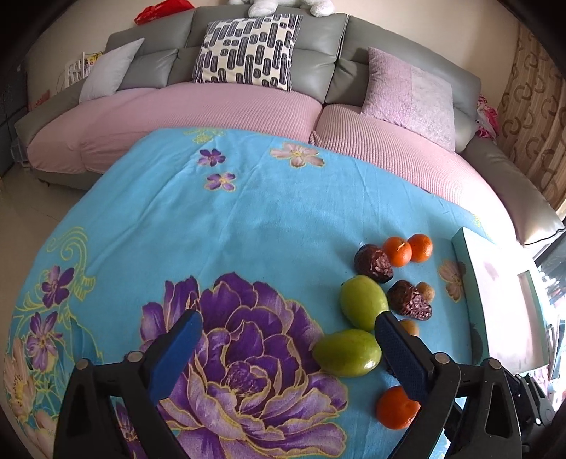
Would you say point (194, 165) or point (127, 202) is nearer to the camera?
point (127, 202)

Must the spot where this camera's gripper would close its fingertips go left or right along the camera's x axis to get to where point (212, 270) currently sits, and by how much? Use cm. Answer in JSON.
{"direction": "left", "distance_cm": 6.6}

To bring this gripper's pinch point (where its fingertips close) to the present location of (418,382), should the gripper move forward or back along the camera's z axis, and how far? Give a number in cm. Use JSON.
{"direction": "back", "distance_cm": 7.0}

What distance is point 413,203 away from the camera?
313mm

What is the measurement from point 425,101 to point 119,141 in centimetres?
99.8

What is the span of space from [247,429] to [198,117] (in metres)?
0.552

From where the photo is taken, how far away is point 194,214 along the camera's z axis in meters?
0.218

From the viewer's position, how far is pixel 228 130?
0.344m

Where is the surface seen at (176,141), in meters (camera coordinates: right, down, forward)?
(-0.188, -0.182, 0.301)

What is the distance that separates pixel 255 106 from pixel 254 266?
0.473m

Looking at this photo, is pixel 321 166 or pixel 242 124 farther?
pixel 242 124

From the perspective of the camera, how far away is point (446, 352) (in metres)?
0.167

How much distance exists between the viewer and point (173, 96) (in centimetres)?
48.8

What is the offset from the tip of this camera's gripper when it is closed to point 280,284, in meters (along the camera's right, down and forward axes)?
(-0.006, -0.004, 0.059)

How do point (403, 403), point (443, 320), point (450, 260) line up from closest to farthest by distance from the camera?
point (403, 403), point (443, 320), point (450, 260)

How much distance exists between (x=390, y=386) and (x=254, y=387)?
0.376 feet

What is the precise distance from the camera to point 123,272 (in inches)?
6.27

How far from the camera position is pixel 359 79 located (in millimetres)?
652

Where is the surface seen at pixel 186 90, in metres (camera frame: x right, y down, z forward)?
(-0.336, -0.534, 0.525)

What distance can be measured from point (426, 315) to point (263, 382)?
16.5 centimetres

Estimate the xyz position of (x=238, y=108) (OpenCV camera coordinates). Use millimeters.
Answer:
(-119, -349, 447)

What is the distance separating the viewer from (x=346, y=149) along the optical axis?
1.392 feet

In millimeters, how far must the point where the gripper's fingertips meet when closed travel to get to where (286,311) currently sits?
47

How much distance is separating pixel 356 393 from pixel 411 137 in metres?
0.706

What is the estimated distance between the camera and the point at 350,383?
0.478ft

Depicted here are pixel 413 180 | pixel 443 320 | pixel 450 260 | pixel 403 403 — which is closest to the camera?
pixel 403 403

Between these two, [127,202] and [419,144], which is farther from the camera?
[419,144]
